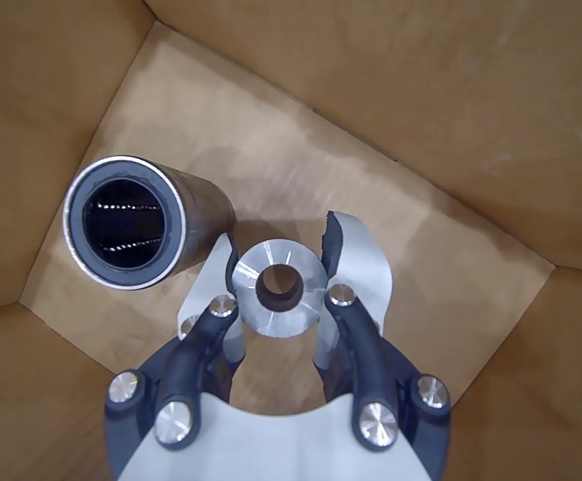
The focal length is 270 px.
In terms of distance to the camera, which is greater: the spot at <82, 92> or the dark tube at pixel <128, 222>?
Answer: The spot at <82, 92>.
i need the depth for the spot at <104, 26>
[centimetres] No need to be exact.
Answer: 13 cm.
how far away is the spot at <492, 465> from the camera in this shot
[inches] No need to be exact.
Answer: 5 in.
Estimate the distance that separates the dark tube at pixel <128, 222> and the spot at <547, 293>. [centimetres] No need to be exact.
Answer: 23 cm.
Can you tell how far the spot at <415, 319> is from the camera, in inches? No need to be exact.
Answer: 6 in.
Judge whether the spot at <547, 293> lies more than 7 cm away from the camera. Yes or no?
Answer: Yes.
